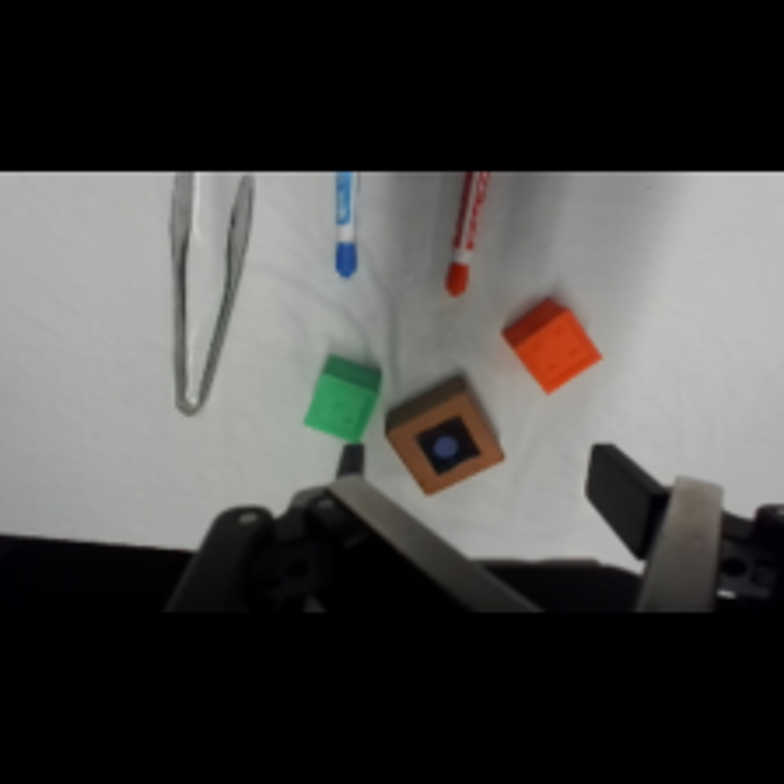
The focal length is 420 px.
Q1. If the orange cube near (551, 344) and the green cube near (344, 397) swapped places, on which side of the green cube near (344, 397) would the orange cube near (551, 344) then be in the image, left or right?
A1. left

Q2. Tearing strips off a print of this image starting at its top, which of the red pen near (463, 236) or the green cube near (344, 397) is torn away first?
A2. the red pen

Q3. If the blue pen near (344, 229) is handed over to where the red pen near (463, 236) sits, which way does it travel in the image, left or right?
A3. right

Q4. To drag the orange cube near (551, 344) toward the centre of the photo, which way should it be pulled, left or right?
A4. left

Q5. If you cut the photo vertically between the blue pen near (344, 229) and the red pen near (463, 236), would the red pen near (463, 236) be on the right-hand piece?
A5. yes

